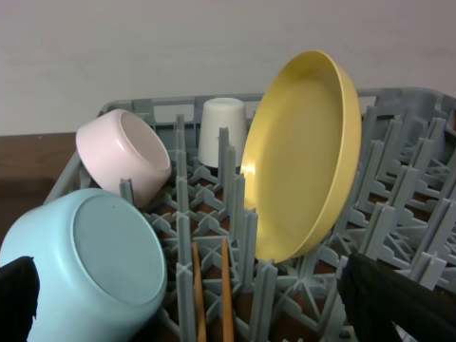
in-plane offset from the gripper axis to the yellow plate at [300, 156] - right by 109mm, down by 38mm
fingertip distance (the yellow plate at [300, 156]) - 231mm
